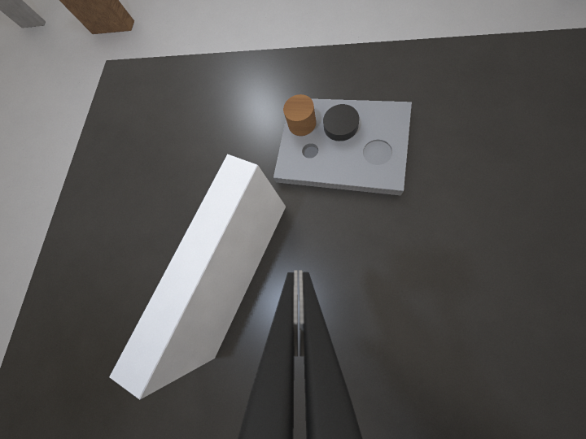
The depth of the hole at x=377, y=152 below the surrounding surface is 0.003 metres.
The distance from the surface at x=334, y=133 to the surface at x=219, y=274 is 0.221 metres.
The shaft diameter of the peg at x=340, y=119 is 0.046 metres.
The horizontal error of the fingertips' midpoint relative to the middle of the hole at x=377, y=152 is 0.182 metres.
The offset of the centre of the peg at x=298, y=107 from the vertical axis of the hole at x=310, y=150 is 0.044 metres.
